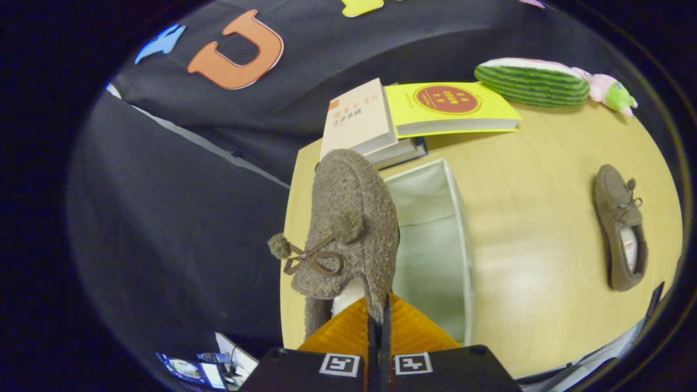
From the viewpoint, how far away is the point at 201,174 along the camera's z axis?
739 millimetres

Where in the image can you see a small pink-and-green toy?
[613, 92]

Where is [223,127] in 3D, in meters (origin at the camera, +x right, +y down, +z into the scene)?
(-0.525, -0.327, 0.703)

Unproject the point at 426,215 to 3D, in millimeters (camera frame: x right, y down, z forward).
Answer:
(132, 38, 337)

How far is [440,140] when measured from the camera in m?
0.427

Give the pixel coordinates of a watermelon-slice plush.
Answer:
(531, 82)

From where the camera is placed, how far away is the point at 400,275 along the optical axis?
34.0 centimetres

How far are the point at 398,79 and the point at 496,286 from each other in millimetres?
650

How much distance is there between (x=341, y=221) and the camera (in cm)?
13.9

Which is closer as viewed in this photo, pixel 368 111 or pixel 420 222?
pixel 420 222

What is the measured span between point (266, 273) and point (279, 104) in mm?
818

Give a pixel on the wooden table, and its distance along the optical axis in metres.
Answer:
[540, 280], 0.186 metres

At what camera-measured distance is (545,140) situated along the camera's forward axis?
273mm

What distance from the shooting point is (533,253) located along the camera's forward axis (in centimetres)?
21.6

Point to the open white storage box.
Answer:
(458, 236)

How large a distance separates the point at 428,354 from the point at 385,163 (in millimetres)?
427

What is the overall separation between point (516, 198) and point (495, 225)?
0.232 feet

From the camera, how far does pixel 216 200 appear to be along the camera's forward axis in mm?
781

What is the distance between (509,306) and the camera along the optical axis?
19.9 cm

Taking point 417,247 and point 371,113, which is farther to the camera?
point 371,113

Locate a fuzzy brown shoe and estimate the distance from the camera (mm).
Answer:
(345, 226), 135 mm
